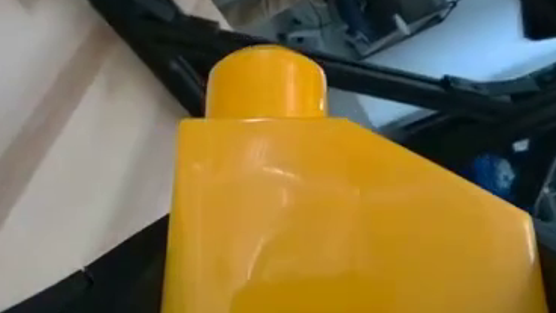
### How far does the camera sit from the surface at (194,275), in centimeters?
Roughly 7.6 centimeters.

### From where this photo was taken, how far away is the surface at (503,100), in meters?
Roughly 0.398 meters.

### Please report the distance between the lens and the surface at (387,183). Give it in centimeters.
Roughly 8.2 centimeters.

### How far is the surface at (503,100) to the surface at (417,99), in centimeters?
Roughly 7.3 centimeters.

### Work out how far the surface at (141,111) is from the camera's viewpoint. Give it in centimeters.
Roughly 37.0 centimeters.

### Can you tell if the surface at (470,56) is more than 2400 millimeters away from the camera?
Yes.

